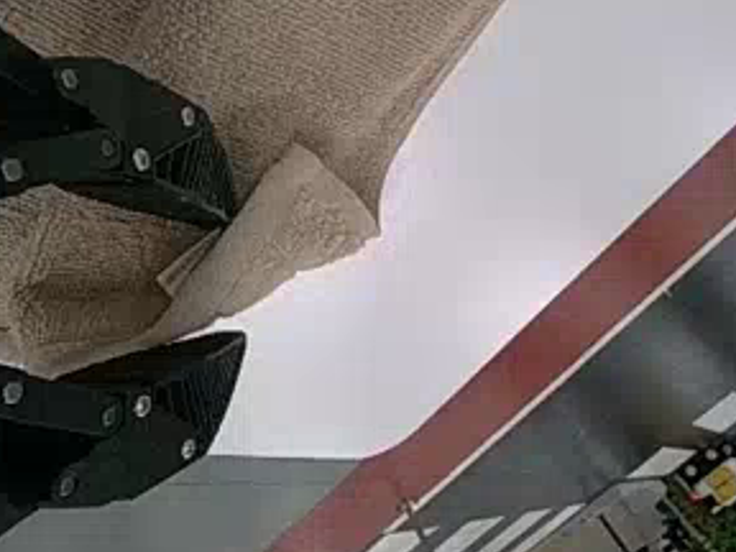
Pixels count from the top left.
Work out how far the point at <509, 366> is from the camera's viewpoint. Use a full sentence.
The distance from the camera to the point at <509, 366> is 255 centimeters.

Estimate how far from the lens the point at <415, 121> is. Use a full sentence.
In this image, the depth of the point at <415, 121> is roughly 24 centimeters.

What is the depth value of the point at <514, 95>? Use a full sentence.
The estimated depth of the point at <514, 95> from the camera is 27 centimeters.

